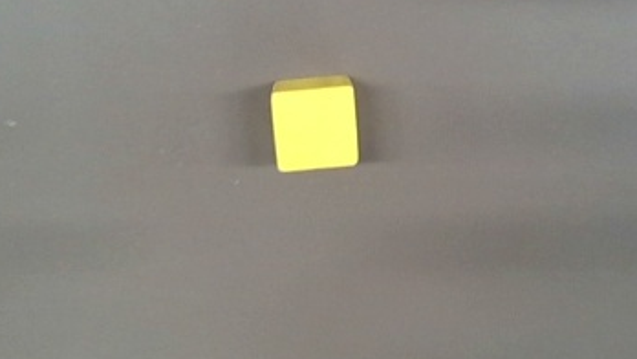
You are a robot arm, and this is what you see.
Wider than 3 cm? I mean the block at pixel (317, 125). Write 1 for yes and 0 for no.
Answer:
1
